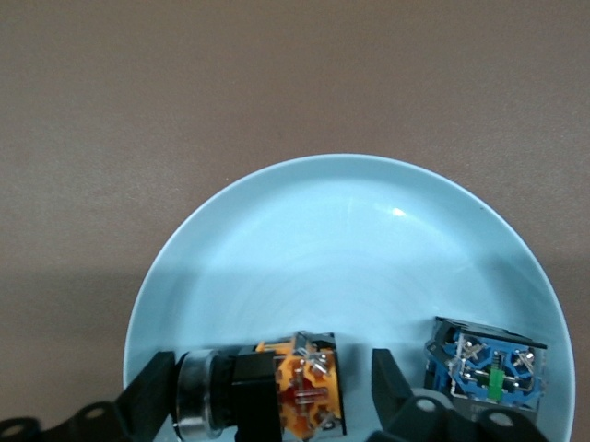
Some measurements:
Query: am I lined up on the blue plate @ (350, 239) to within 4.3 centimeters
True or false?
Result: False.
